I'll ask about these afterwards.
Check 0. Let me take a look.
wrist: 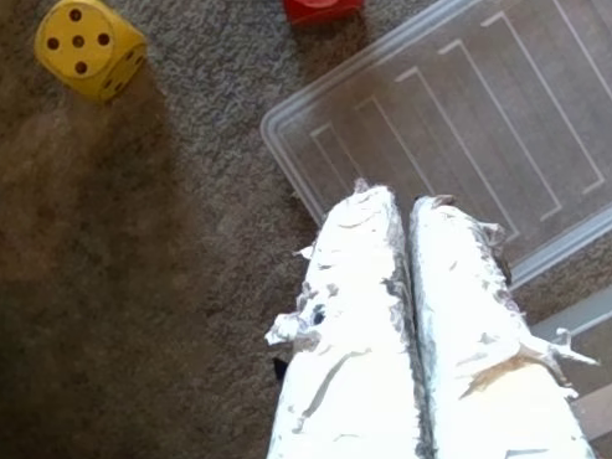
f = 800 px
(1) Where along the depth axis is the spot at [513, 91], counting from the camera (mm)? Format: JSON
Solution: {"result_mm": 522}
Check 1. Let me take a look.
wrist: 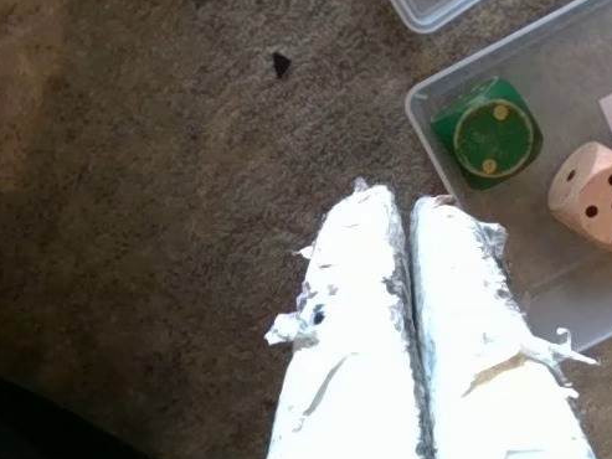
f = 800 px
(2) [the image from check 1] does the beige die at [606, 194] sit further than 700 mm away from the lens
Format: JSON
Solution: {"result": false}
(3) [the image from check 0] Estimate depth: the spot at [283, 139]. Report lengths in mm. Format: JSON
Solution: {"result_mm": 531}
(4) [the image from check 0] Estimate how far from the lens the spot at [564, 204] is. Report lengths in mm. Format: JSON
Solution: {"result_mm": 524}
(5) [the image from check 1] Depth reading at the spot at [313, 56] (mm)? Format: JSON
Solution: {"result_mm": 496}
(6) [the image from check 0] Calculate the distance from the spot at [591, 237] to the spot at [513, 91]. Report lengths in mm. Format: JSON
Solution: {"result_mm": 110}
